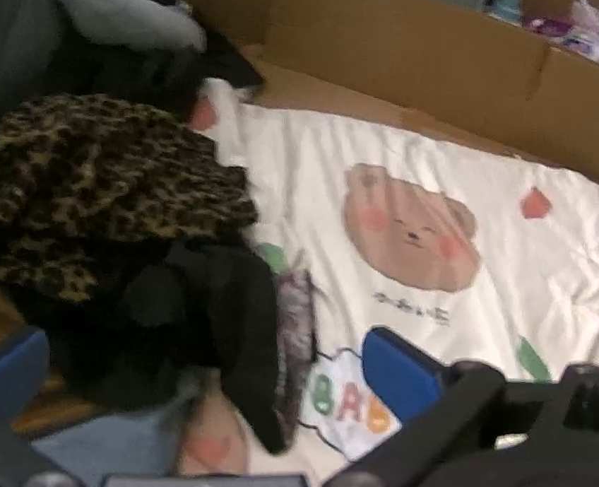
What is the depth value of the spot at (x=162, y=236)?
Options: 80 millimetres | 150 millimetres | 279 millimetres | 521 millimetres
521 millimetres
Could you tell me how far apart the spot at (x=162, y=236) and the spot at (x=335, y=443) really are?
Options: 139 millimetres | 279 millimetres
279 millimetres
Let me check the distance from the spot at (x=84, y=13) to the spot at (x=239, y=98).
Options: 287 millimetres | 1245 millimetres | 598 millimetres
287 millimetres
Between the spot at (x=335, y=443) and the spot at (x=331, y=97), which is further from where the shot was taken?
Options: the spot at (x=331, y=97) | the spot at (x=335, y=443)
the spot at (x=331, y=97)
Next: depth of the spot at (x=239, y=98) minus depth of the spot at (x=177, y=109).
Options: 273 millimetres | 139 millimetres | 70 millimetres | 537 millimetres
139 millimetres
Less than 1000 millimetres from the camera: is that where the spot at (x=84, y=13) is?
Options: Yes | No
Yes
